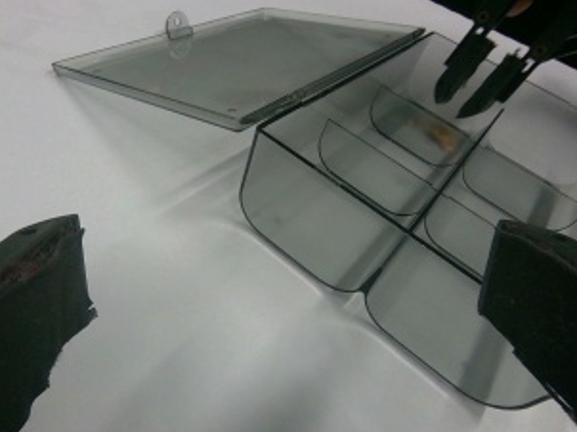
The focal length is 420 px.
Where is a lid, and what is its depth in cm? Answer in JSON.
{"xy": [226, 71], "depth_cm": 25.1}
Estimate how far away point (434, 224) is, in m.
0.198
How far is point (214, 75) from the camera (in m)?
0.244
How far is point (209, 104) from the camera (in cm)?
22.3
